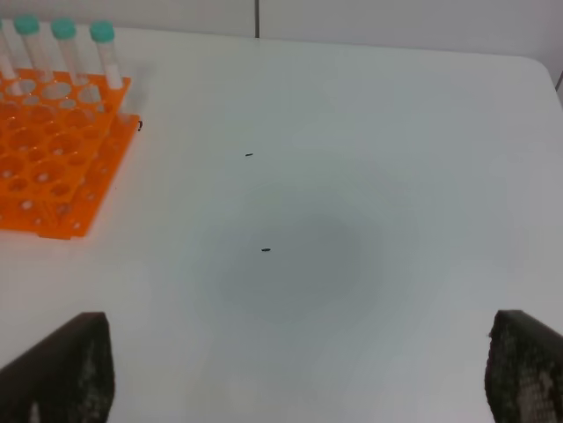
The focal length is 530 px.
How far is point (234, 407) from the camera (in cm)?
38.5
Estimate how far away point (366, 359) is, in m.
0.414
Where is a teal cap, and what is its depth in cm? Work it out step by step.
Location: (102, 33)
Edge pixels: (90, 32), (113, 32)
Size in pixels = 113 - 90 = 23 px
Actual size ≈ 2.1 cm
Depth = focal length · actual size / size in pixels = 530 · 2.1 / 23 = 48.4 cm
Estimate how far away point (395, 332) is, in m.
0.430
